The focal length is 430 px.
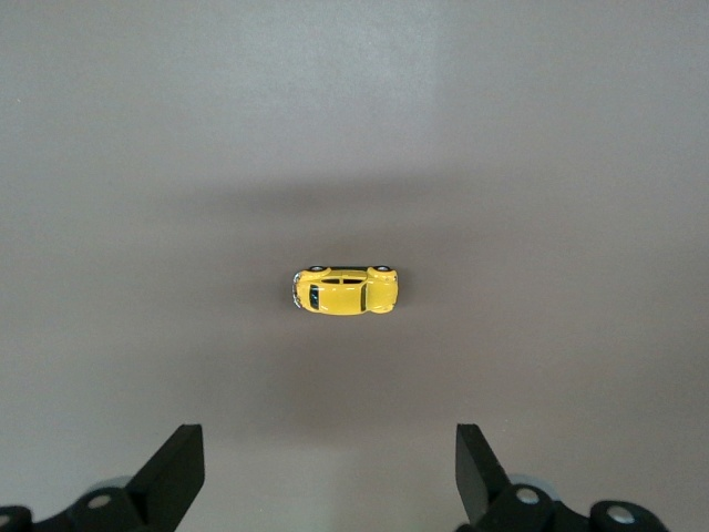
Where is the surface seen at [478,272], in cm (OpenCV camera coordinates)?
(12.9, 0.1, 46.3)

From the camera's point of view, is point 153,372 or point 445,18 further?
point 153,372

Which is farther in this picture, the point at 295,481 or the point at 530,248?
the point at 295,481

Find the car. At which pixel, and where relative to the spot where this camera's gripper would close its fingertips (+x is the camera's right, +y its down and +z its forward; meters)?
(345, 289), offset (-0.002, -0.044, 0.257)

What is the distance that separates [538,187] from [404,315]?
0.19 meters

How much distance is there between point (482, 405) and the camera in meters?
0.52

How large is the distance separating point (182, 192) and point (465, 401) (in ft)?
1.30

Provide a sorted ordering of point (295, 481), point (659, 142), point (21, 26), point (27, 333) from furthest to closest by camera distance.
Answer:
point (295, 481) → point (27, 333) → point (659, 142) → point (21, 26)

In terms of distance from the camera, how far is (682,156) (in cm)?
43.2

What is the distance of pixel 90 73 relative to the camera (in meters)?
0.38

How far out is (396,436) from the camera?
52.9 centimetres

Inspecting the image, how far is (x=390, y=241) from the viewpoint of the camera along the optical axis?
44.7cm

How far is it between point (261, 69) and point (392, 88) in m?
0.12

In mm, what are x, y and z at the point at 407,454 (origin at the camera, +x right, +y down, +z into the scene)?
(62, 232, 540)

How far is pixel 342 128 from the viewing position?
0.41 metres

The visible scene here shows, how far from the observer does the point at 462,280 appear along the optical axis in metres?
0.47

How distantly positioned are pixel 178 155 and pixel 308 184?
12.6 centimetres

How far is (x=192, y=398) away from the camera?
49.8cm
